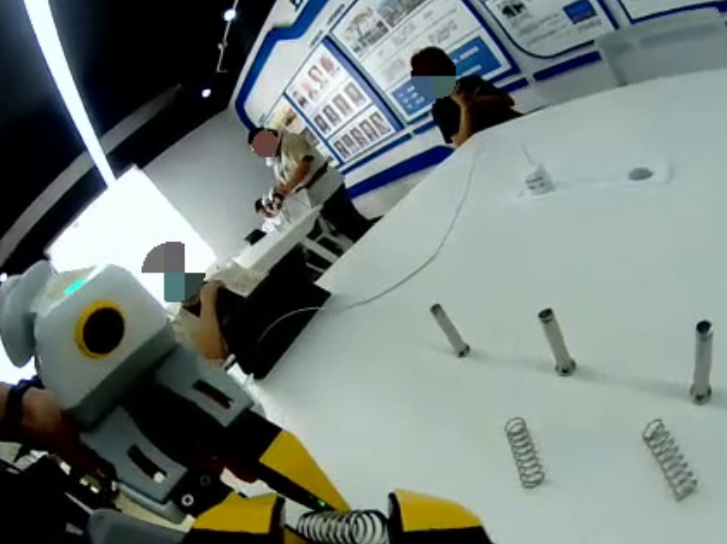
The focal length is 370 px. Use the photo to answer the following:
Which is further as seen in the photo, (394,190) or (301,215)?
(394,190)

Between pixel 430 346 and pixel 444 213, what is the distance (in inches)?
15.13

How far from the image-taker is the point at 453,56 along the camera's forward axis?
2.114 metres

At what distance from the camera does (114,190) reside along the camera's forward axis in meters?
3.768

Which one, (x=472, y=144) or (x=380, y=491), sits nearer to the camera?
(x=380, y=491)

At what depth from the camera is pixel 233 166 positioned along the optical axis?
4.682 m

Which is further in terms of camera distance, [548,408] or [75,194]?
[75,194]

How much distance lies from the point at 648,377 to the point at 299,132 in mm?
4283

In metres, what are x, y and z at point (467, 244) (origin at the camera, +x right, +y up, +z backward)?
(0.155, 0.044, -0.532)

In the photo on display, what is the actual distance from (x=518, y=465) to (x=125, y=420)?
9.44 inches

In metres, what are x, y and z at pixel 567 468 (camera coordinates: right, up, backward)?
(0.131, -0.117, -0.177)

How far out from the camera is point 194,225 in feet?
14.188

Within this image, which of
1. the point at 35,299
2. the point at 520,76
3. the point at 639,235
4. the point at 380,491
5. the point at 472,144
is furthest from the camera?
the point at 520,76

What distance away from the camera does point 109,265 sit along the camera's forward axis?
0.138 m

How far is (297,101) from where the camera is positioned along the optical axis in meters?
3.598

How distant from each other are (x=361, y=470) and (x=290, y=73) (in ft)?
12.598

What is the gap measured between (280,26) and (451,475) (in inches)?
146.69

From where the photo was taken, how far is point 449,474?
0.759 feet

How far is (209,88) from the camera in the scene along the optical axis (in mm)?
3898

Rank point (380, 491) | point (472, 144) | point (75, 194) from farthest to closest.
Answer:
1. point (75, 194)
2. point (472, 144)
3. point (380, 491)

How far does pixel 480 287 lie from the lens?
0.415 meters

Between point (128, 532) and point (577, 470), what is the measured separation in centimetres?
33.9

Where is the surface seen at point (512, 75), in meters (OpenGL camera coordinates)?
(0.946, 1.278, -1.937)
